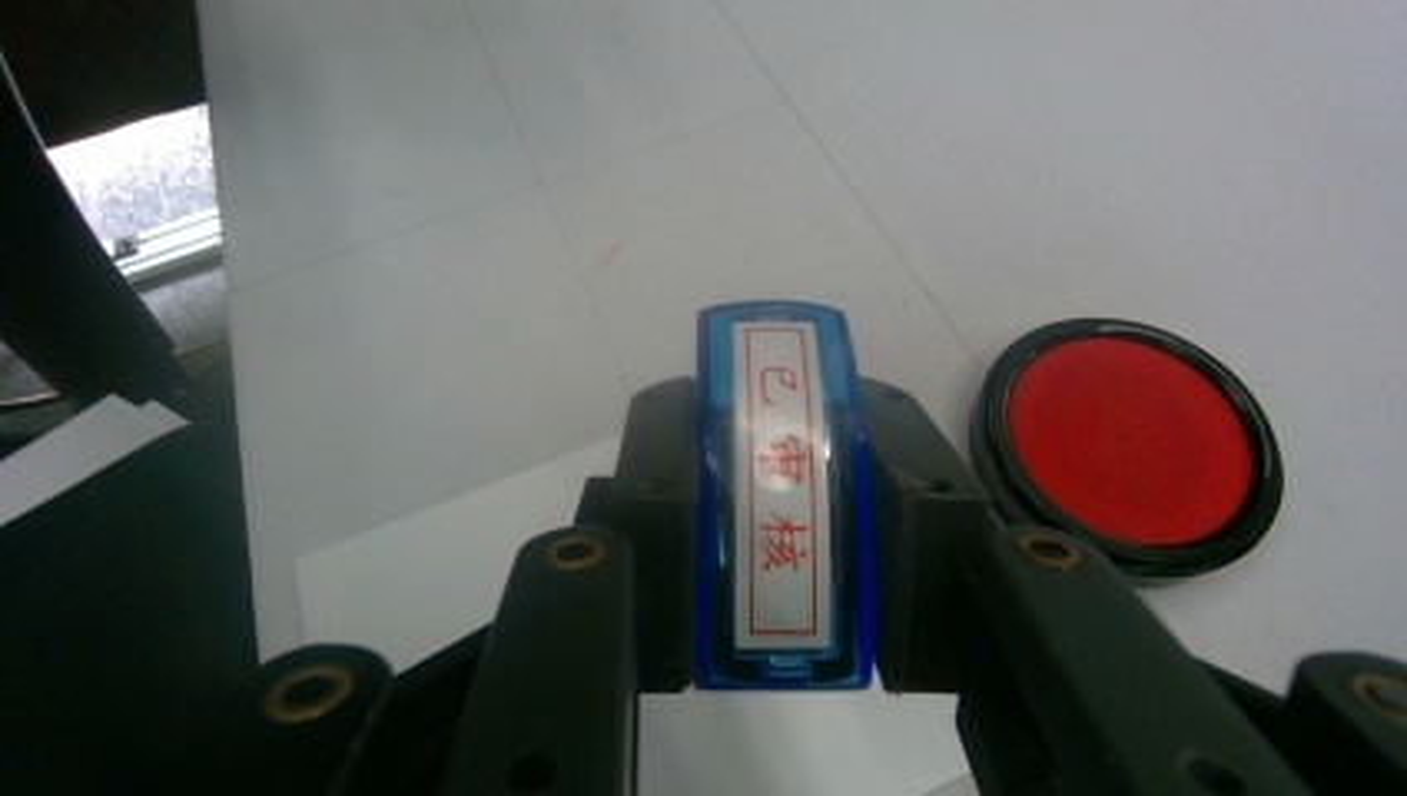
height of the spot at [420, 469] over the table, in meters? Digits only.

0.000

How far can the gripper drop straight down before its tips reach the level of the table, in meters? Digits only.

0.073

